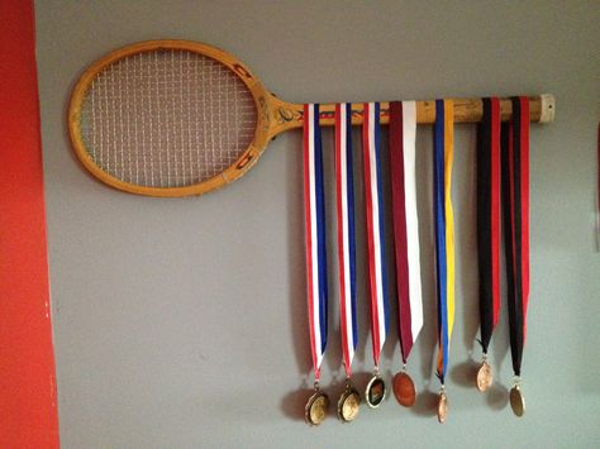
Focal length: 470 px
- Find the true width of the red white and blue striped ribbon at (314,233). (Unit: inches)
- 1.0in.
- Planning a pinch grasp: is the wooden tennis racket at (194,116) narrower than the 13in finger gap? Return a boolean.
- True
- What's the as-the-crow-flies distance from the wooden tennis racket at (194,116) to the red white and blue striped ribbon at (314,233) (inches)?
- 9.3in.
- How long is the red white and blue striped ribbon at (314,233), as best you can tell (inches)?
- 15.0in.
